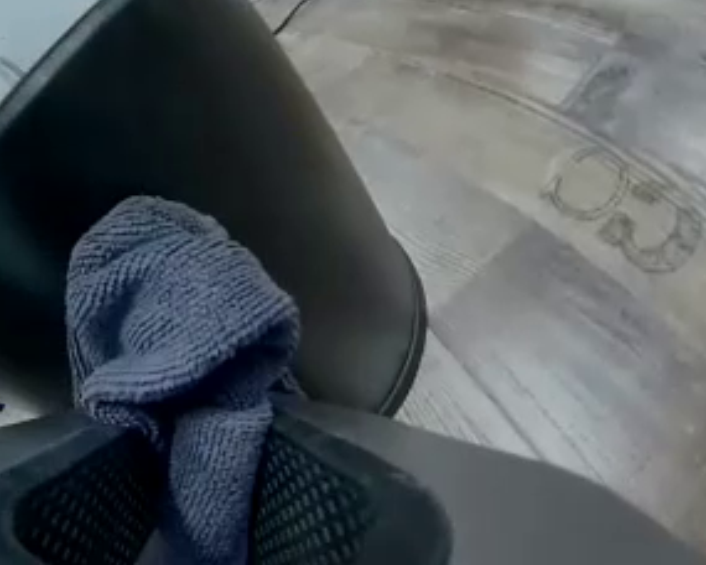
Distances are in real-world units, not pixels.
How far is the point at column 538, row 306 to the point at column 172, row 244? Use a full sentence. Measured point to point, the point at column 538, row 306 and the point at column 172, row 244 are 22.9 centimetres apart.
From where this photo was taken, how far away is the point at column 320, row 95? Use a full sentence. The camera sees the point at column 320, row 95 at a depth of 43.1 centimetres.
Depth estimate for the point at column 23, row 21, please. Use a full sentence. From the lens, the point at column 23, row 21 is about 181.4 centimetres away.
